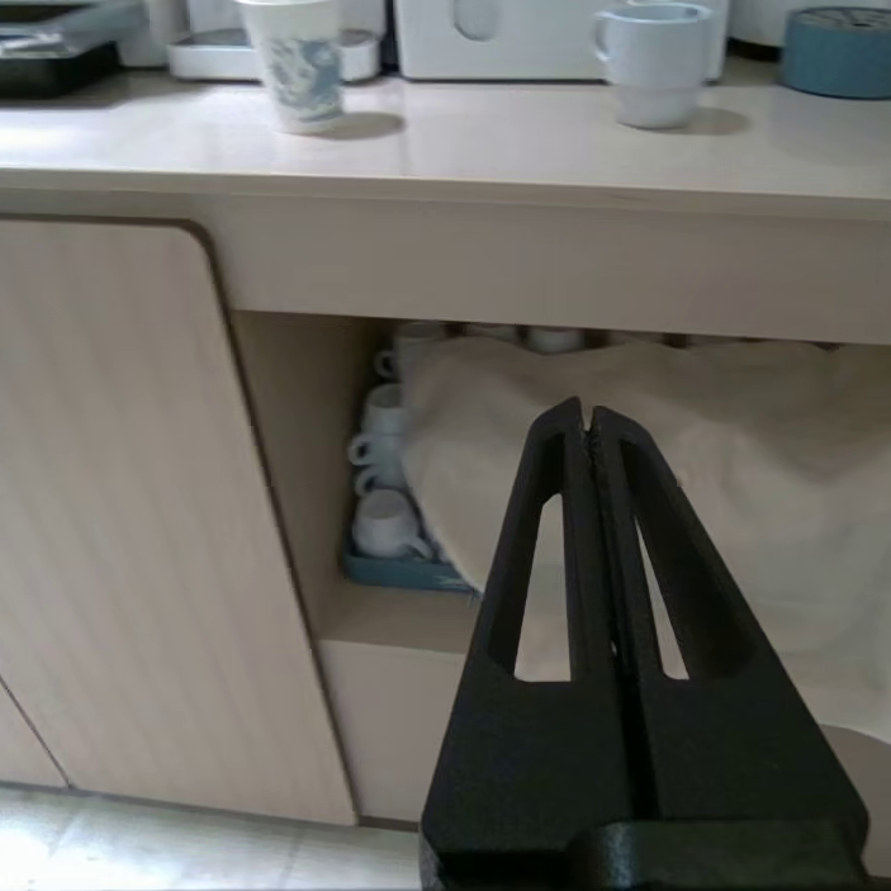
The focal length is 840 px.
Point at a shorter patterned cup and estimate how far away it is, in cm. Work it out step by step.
Position in the image: (297, 65)
Opposite edges: (259, 67), (341, 65)
Span in the image = √((341 − 259)² + (67 − 65)²) = 82 px
Real span ≈ 5.8 cm
Depth = focal length × real span ÷ span in the image = 840 × 5.8 ÷ 82 = 59.4 cm
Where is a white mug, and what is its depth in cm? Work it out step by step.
Position in the image: (647, 65)
Opposite edges: (601, 65), (706, 65)
Span in the image = 706 − 601 = 105 px
Real span ≈ 7.6 cm
Depth = focal length × real span ÷ span in the image = 840 × 7.6 ÷ 105 = 60.8 cm
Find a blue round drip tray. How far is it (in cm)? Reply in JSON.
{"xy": [849, 50], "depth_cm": 67.0}
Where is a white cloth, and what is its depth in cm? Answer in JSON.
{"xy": [843, 506], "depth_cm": 78.2}
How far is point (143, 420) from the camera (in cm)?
69.7
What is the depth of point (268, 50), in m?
0.587
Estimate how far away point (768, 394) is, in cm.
84.6
